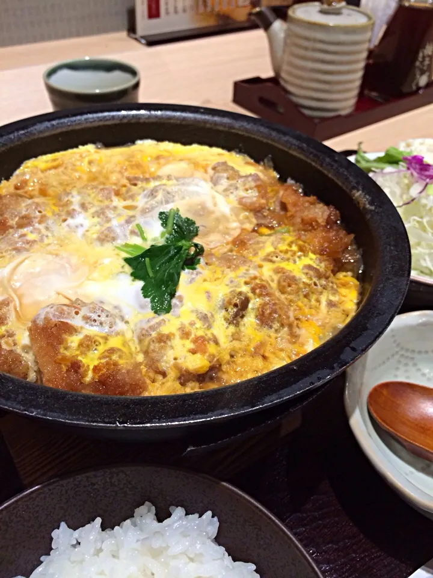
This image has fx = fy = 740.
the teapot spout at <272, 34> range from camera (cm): 63.0
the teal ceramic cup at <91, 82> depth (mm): 598
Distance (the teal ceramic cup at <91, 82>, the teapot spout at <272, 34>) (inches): 6.2
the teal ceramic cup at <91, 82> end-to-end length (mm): 74
